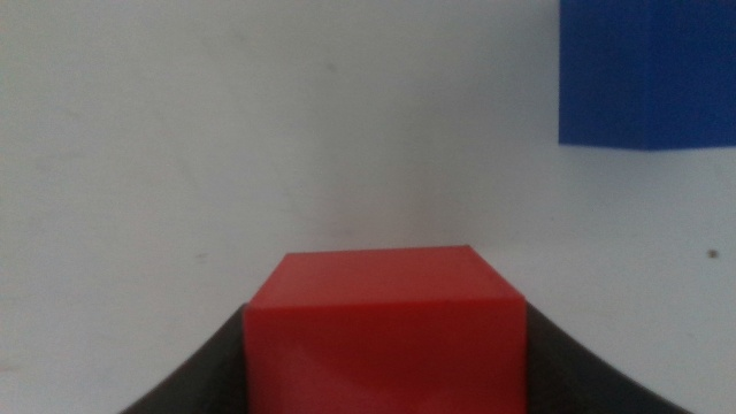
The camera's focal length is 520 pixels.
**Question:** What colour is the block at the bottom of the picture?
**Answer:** The block at the bottom is red.

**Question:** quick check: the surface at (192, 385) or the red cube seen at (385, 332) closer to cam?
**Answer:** the surface at (192, 385)

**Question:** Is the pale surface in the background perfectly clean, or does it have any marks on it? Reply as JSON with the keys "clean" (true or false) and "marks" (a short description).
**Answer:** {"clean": false, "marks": "a few small dark spots and faint smudges"}

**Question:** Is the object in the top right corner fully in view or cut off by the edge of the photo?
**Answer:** Cut off by the edge

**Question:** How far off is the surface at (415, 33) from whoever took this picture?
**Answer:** approx. 16.8 cm

